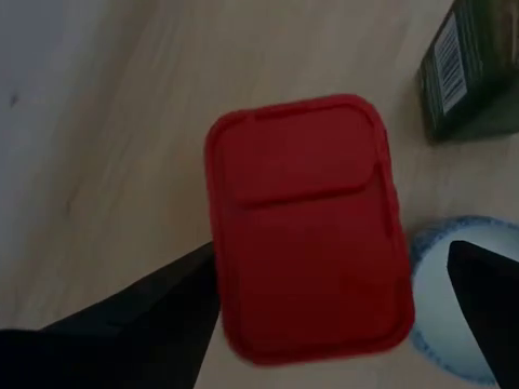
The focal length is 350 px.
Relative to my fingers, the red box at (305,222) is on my left.
